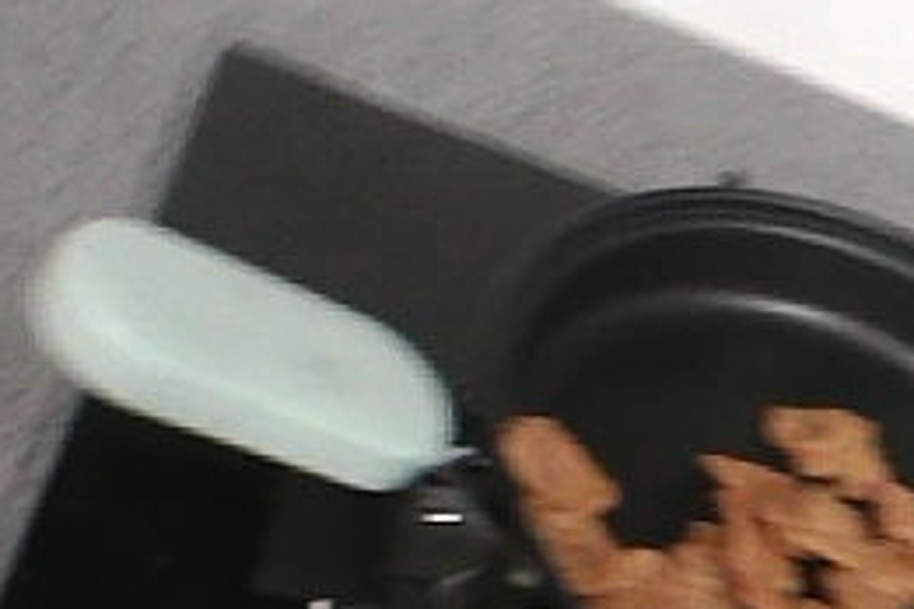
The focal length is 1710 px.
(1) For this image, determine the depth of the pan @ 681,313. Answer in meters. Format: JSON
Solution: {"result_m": 0.367}
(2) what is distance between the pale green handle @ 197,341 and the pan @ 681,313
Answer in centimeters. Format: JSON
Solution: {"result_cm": 14.6}
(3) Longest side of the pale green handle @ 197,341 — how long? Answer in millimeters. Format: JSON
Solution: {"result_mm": 68}
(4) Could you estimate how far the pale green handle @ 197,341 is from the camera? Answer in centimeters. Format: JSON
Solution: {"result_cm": 24.2}
